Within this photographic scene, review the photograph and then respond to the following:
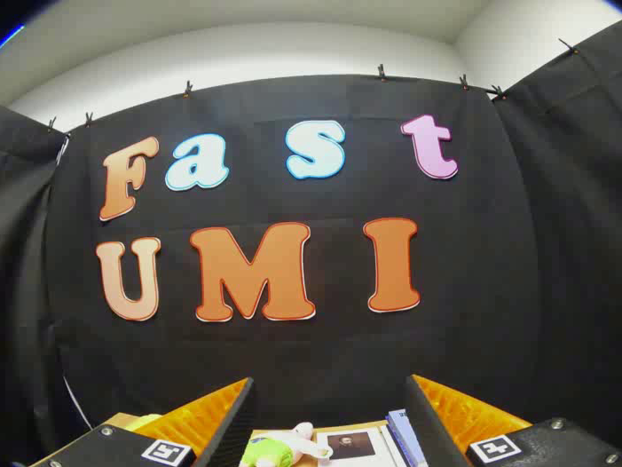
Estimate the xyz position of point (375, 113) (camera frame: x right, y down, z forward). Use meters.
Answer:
(0.232, -0.524, 0.991)

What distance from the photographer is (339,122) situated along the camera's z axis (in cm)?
98.0

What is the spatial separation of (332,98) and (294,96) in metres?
0.146

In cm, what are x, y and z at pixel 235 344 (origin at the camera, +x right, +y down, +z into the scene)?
(-23.5, 37.9, 79.9)

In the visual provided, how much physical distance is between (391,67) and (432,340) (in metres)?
1.468

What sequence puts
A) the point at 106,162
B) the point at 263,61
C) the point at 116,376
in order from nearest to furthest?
the point at 116,376 → the point at 106,162 → the point at 263,61

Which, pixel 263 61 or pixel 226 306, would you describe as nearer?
pixel 226 306

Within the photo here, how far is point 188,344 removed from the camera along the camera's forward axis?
80.2cm

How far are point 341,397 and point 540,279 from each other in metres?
0.842

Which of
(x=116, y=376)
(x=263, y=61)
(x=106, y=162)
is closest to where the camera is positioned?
(x=116, y=376)

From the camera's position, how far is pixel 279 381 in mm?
771

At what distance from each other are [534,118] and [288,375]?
1.435 meters

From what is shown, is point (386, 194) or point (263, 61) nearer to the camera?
point (386, 194)

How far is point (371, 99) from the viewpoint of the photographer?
3.306ft

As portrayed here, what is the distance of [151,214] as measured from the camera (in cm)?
90.6

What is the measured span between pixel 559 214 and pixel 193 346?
135.3 cm

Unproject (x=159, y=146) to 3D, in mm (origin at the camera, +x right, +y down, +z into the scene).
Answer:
(-587, -398, 972)

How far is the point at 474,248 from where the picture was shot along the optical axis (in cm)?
85.8

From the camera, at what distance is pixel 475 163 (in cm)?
93.4

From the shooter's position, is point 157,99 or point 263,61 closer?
point 157,99

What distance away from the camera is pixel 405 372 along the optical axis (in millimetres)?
773

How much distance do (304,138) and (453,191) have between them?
55.4cm

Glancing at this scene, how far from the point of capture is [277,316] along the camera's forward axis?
0.818 metres
